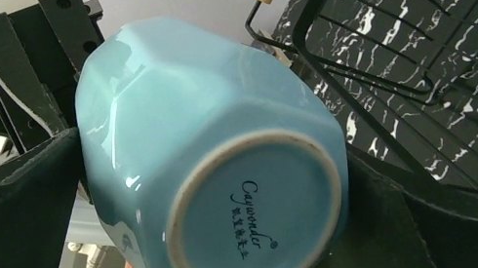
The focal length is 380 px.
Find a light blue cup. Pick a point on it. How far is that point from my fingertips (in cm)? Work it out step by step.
Where the fingertips would meet: at (196, 135), depth ≈ 14.9 cm
Light blue cup: at (215, 157), depth ≈ 8.9 cm
Forward = object depth - fingertip depth = 8.9 - 14.9 = -6.0 cm
Right of the fingertips ≈ 0.5 cm
Down from the fingertips ≈ -0.3 cm
Total distance = sqrt(forward^2 + right^2 + down^2) = sqrt((-6.0)^2 + 0.5^2 + (-0.3)^2) = 6.0 cm
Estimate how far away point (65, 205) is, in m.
0.123
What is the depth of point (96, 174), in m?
0.112
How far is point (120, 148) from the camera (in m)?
0.102
